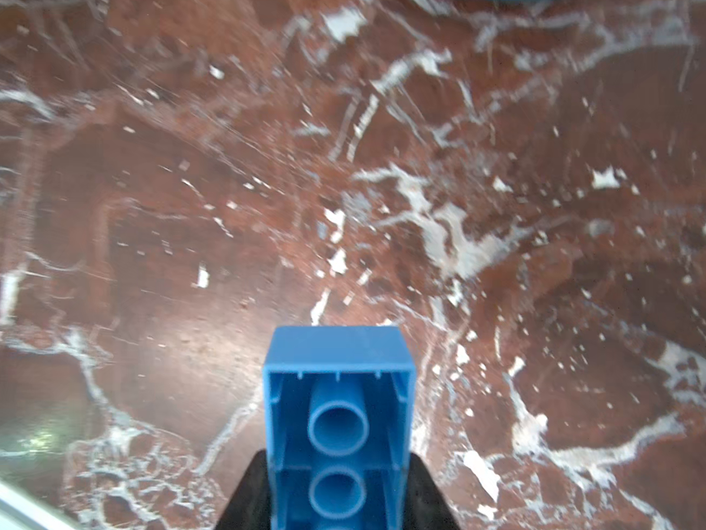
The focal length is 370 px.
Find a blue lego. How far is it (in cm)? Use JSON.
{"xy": [337, 373], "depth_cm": 8.1}
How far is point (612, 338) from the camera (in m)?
0.19
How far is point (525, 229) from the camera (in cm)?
19.2
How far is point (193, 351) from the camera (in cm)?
22.5
